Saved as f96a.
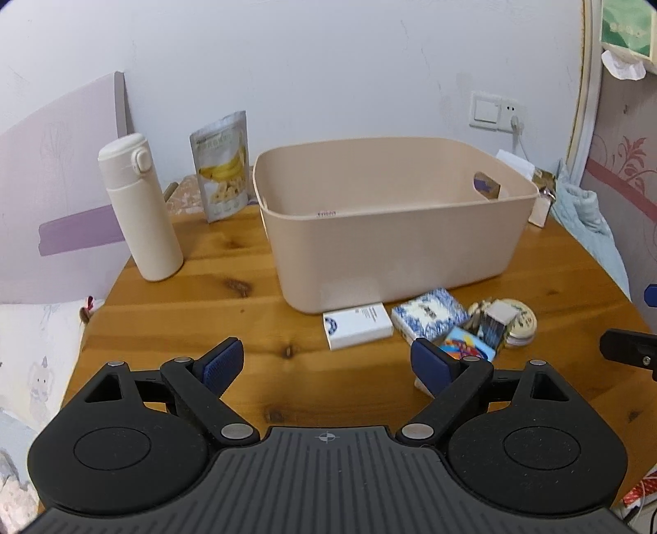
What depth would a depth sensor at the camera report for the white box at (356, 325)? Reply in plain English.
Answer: The white box at (356, 325) appears at a camera distance of 274 millimeters.
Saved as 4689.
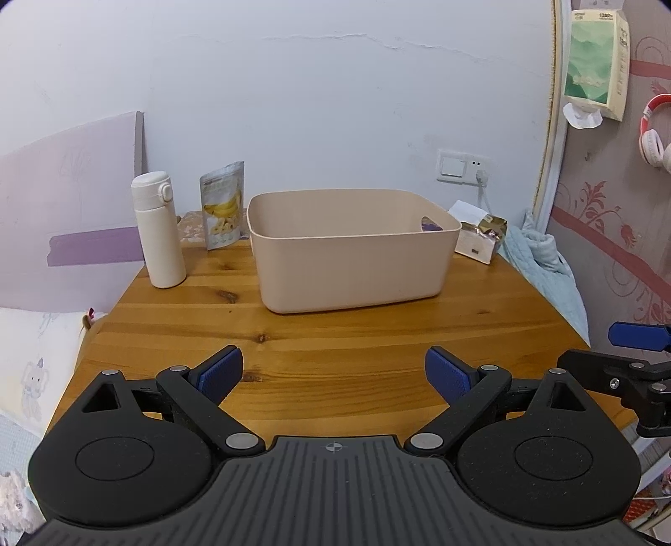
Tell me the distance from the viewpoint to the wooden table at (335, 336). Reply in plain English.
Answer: The estimated depth of the wooden table at (335, 336) from the camera is 387 millimeters.
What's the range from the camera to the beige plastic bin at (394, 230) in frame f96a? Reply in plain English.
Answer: Along the camera's viewing axis, the beige plastic bin at (394, 230) in frame f96a is 238 millimeters out.
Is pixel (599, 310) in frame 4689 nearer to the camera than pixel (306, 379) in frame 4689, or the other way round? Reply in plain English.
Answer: Of the two, pixel (306, 379) in frame 4689 and pixel (599, 310) in frame 4689, the one nearest the camera is pixel (306, 379) in frame 4689.
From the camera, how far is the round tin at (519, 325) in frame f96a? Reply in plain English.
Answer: The distance between the lens and the round tin at (519, 325) in frame f96a is 252 millimeters.
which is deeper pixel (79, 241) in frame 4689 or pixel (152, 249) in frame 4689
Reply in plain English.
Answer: Comparing how far pixel (79, 241) in frame 4689 and pixel (152, 249) in frame 4689 are from the camera, the farther is pixel (79, 241) in frame 4689.
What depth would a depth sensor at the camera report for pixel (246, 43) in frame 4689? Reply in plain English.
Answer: Pixel (246, 43) in frame 4689 sits 573 millimeters from the camera.
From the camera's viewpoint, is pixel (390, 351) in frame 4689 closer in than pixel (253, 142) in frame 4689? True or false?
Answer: True.
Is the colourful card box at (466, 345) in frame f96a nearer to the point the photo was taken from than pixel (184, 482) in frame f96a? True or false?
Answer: False.
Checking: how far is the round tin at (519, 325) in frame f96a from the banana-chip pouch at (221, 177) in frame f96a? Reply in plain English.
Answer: The distance of the round tin at (519, 325) in frame f96a from the banana-chip pouch at (221, 177) in frame f96a is about 438 millimeters.
